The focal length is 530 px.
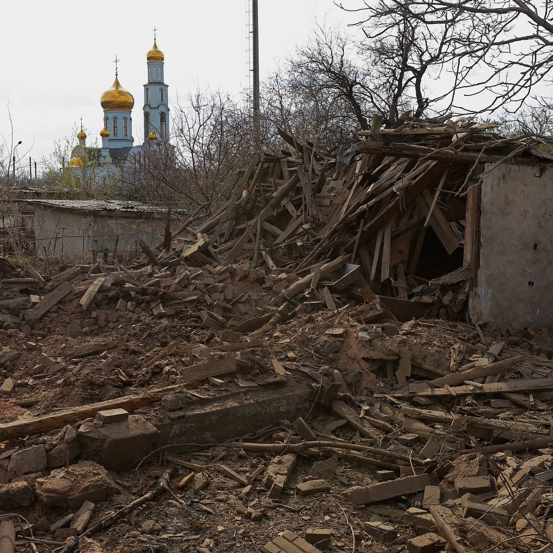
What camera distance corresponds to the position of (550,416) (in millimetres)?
5781

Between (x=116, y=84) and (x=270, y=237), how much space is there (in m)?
54.4

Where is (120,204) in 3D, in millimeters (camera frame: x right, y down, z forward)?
(-7075, -3268, 24188)

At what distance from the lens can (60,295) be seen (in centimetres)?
965

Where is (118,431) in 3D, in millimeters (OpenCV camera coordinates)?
(-1362, 1340, 4594)

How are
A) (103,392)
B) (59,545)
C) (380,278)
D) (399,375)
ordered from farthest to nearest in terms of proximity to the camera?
(380,278)
(399,375)
(103,392)
(59,545)

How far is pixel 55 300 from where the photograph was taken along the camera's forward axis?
9.55 meters

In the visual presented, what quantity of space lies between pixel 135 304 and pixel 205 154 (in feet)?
42.8

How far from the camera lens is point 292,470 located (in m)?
4.82

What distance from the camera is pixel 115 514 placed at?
3938 millimetres

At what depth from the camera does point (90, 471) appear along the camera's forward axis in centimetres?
418

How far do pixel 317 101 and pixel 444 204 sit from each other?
52.4 ft

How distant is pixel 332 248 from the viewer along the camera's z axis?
33.1 ft

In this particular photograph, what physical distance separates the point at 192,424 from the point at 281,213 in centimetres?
757

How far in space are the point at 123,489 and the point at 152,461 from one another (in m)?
0.52

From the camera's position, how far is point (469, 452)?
4.93 metres

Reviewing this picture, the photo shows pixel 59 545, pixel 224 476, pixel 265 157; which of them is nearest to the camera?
pixel 59 545

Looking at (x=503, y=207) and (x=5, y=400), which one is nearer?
(x=5, y=400)

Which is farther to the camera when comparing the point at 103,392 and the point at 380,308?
the point at 380,308

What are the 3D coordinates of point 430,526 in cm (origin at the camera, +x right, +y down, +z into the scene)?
(111, 181, 387)

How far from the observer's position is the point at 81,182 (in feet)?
118

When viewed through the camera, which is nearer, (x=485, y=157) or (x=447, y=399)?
(x=447, y=399)

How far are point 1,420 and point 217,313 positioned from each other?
4.22 metres
